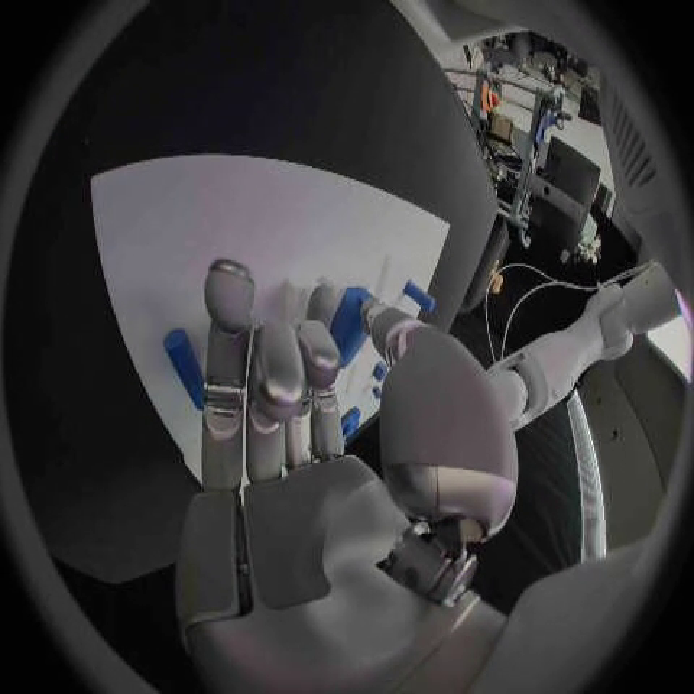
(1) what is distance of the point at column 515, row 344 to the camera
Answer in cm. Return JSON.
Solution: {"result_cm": 211}
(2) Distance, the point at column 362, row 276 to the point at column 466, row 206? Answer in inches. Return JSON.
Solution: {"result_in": 11}
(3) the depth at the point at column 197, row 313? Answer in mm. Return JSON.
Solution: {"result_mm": 98}
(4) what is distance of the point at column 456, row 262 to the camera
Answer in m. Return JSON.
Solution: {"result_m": 0.37}
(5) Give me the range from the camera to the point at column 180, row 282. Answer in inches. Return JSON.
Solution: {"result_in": 3}
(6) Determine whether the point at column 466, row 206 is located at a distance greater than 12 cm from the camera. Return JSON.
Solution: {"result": true}
